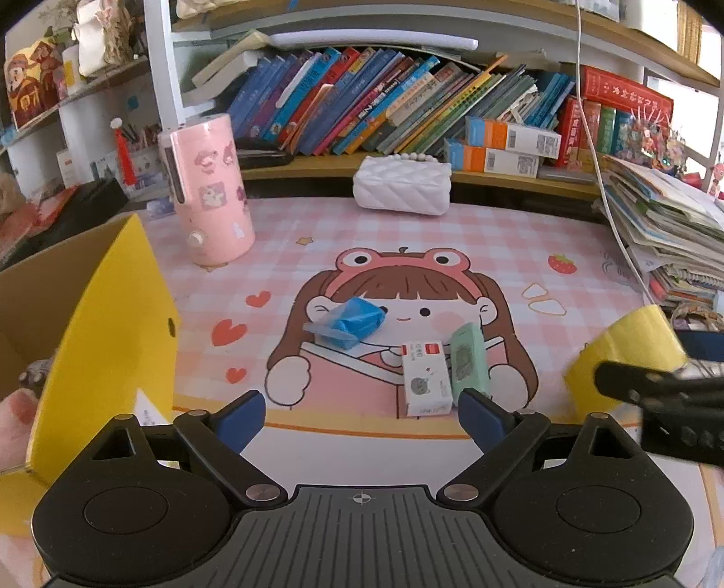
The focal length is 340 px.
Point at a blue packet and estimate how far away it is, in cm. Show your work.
Pixel: (349, 321)
Endpoints: (320, 341), (379, 306)
Span in the image = √((379 − 320)² + (341 − 306)²) = 69 px
True span ≈ 5.5 cm
Distance from the camera = focal length × true span ÷ span in the image = 340 × 5.5 ÷ 69 = 27.1 cm
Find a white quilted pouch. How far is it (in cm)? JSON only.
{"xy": [403, 186], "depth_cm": 39.0}
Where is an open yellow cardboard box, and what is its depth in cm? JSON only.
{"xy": [113, 326], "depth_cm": 15.9}
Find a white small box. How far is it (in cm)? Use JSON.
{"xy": [426, 378], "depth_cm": 21.8}
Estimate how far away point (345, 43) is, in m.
0.40
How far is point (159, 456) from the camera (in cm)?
7.9
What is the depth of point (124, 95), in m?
0.62
